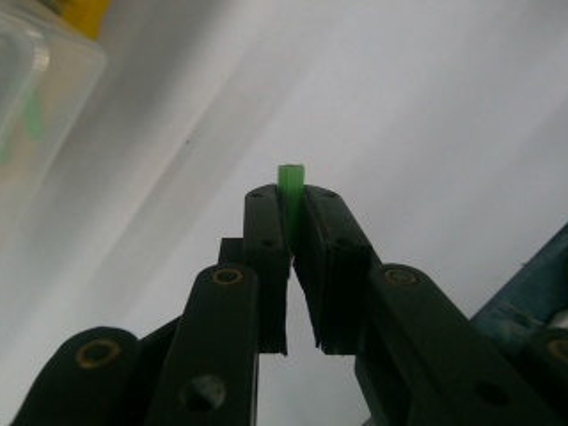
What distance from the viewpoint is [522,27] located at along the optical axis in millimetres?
268

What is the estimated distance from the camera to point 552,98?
0.279m

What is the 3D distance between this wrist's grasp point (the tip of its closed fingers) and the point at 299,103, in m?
0.185

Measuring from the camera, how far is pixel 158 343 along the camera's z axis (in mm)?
64

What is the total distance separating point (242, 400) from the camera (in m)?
0.047

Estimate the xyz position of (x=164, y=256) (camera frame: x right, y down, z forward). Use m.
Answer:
(-0.096, 0.035, 0.300)

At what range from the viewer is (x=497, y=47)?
27.1 cm

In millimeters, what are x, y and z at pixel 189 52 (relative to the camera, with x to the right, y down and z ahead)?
(-68, -114, 267)

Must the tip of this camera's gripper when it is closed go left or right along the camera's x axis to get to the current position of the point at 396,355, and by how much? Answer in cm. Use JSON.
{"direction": "right", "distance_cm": 1.8}

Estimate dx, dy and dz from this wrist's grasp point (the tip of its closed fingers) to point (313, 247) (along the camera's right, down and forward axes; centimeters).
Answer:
(0.6, 0.2, -2.3)

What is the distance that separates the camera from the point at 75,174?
0.284 metres

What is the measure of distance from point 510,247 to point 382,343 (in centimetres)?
27.6

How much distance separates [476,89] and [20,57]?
0.300 m

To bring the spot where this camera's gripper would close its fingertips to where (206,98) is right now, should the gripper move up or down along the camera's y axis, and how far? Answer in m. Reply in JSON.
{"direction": "up", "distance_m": 0.090}

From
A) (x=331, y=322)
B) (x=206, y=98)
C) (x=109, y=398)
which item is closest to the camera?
(x=109, y=398)

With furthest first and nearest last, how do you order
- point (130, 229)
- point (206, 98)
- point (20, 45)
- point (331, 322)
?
point (130, 229) → point (206, 98) → point (20, 45) → point (331, 322)

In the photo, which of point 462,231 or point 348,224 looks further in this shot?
point 462,231

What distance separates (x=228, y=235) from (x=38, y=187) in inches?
6.11

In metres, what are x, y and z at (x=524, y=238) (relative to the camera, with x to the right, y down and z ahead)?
(0.178, 0.019, 0.303)

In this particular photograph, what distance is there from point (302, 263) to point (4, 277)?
0.316m

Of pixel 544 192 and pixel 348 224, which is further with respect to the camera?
pixel 544 192

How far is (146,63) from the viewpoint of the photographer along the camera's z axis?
26.8 cm

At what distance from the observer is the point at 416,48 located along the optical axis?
0.270 m

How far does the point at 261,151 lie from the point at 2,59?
0.563 ft

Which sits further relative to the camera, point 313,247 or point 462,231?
point 462,231

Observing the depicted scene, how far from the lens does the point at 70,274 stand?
30.1 cm
